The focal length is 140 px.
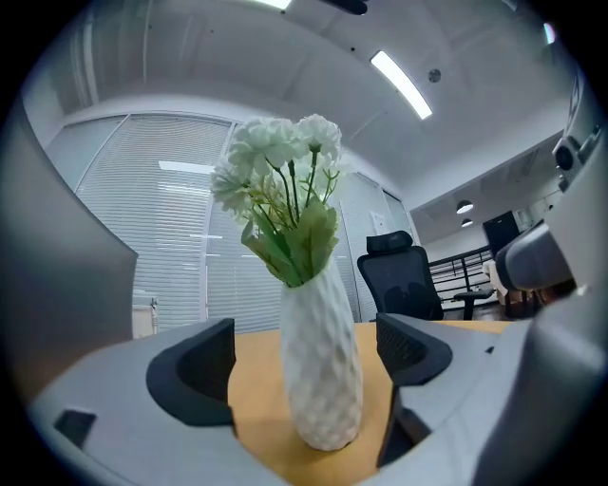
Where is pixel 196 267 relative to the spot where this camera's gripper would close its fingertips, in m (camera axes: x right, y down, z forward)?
(-0.566, 0.059, 0.506)

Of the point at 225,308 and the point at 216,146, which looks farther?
the point at 216,146

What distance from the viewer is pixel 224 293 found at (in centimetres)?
65.3

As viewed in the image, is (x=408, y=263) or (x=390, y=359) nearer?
(x=390, y=359)

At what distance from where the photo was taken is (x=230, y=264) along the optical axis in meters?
0.712

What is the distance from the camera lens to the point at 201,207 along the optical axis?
70.6 cm

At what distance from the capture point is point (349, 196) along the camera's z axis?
1.463m

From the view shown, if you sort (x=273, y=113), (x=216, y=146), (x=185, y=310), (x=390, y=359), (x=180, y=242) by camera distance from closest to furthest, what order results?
(x=390, y=359) < (x=185, y=310) < (x=180, y=242) < (x=216, y=146) < (x=273, y=113)

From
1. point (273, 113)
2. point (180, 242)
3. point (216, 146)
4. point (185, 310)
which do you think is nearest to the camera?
point (185, 310)

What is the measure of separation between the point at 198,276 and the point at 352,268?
1077 millimetres

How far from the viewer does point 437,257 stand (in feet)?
11.455

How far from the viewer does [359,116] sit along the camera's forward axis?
6.106 ft

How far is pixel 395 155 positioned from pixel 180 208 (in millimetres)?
3463

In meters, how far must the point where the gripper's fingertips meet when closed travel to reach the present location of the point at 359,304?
1.126

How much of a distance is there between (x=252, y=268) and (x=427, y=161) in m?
3.640

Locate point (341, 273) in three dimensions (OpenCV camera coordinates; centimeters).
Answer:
(26.8, 22.3, 107.3)

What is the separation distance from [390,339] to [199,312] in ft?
2.623

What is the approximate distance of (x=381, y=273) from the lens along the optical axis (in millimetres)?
855

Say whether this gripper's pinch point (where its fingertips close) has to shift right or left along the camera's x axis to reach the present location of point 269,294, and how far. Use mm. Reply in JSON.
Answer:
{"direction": "left", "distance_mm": 218}

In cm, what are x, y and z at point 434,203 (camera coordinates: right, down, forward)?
(255.2, -82.8, 224.1)

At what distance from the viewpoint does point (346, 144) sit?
77.18 inches

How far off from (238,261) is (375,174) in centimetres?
241.9

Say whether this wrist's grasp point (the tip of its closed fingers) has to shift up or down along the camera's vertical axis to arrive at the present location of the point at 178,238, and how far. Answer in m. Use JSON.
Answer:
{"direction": "up", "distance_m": 0.086}

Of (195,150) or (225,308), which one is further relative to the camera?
(195,150)

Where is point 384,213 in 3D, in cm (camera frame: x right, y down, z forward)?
(106.3, -43.8, 180.2)

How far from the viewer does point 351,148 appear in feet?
6.510

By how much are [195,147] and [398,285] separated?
168.4 centimetres
